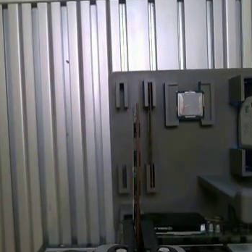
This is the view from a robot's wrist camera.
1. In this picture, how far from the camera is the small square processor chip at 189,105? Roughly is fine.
about 0.37 meters
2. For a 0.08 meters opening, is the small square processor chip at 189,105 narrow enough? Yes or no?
yes
